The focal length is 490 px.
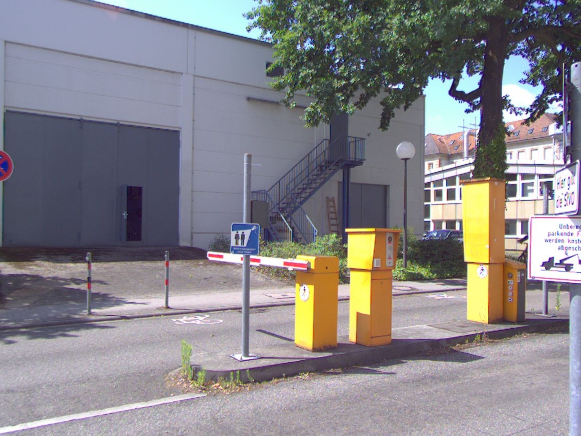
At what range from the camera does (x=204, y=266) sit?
1336cm

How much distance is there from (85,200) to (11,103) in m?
3.64

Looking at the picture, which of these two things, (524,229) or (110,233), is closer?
(524,229)

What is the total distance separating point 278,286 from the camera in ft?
37.6

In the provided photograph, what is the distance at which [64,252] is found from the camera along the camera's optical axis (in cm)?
1369

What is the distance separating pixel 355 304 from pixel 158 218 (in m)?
13.0

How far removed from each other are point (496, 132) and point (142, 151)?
1194cm

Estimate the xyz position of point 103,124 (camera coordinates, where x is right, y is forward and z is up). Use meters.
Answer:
(-6.44, 16.55, 3.10)

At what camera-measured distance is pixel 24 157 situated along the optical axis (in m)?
15.2

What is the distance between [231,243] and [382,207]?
19.4 meters

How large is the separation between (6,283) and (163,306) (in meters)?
3.75

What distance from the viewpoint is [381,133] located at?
23.6 metres

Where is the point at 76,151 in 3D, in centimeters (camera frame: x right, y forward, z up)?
(-718, 1602, 213)

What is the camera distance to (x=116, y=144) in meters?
16.8

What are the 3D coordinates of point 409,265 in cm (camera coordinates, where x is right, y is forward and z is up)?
(362, 1533, -140)

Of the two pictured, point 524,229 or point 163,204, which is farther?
point 163,204

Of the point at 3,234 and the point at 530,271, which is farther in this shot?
the point at 3,234

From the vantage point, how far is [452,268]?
616 inches

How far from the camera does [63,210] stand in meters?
15.8

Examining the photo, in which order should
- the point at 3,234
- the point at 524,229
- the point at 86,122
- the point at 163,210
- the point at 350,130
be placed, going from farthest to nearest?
the point at 350,130
the point at 163,210
the point at 86,122
the point at 3,234
the point at 524,229

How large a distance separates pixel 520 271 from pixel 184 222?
16441 millimetres

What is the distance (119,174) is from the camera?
1682 cm

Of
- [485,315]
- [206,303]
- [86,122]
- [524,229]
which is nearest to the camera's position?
[524,229]
